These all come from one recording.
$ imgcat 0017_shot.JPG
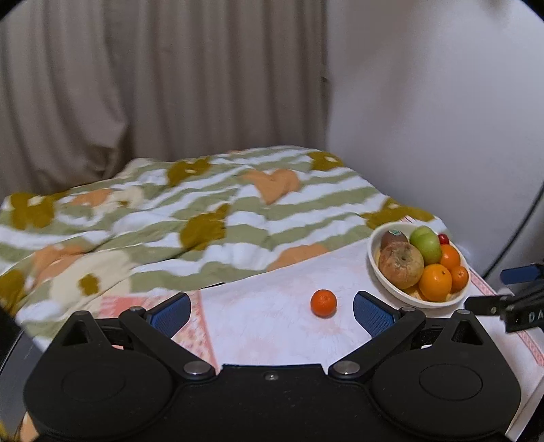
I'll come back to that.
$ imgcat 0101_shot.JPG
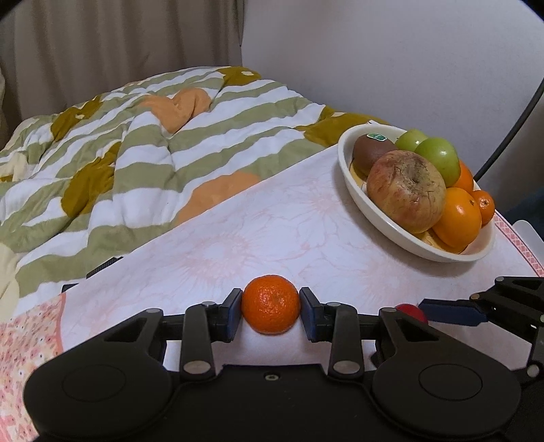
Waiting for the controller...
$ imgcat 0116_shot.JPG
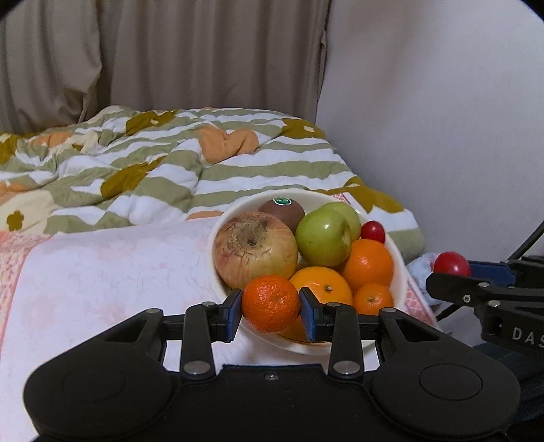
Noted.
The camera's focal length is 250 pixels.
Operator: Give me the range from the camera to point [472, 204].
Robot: 0.520 m
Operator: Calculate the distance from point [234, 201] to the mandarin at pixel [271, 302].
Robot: 0.508 m
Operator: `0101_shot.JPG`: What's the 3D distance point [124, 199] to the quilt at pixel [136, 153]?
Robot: 0.136 m
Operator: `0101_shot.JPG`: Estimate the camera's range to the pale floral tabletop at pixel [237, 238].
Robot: 0.198 m
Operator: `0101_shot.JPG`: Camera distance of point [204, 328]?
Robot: 0.086 m
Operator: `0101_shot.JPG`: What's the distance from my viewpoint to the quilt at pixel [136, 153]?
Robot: 0.455 m
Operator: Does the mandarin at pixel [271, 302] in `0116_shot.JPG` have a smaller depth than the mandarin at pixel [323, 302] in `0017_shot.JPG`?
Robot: yes
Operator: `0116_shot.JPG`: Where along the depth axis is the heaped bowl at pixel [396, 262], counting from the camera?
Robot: 0.248 m
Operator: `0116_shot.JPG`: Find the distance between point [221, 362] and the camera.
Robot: 0.187 m
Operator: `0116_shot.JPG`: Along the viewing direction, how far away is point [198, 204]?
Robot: 0.604 m
